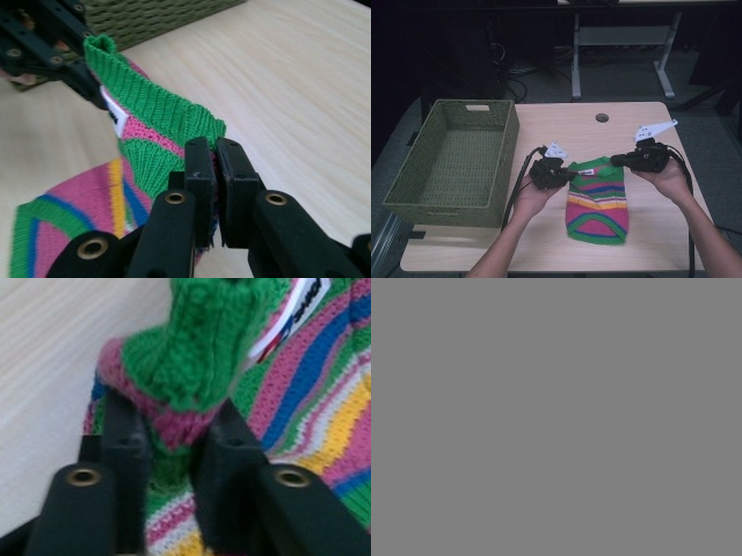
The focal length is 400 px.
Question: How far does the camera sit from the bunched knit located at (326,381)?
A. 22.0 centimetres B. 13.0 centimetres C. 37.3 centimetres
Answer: A

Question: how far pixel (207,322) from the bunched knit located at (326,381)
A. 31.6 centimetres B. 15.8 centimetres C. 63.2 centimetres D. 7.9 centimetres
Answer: B

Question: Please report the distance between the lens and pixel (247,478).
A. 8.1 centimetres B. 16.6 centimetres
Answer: A

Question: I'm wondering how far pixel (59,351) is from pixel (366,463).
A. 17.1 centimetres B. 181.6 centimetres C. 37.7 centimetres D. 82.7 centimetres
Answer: A

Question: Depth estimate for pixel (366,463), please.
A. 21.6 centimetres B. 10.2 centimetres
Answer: A

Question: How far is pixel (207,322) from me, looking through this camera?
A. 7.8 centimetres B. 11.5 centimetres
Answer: A

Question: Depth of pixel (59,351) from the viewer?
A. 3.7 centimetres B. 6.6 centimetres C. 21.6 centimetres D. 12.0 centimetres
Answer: C

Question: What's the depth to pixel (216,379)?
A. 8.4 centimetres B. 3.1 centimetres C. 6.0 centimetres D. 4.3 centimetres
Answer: A

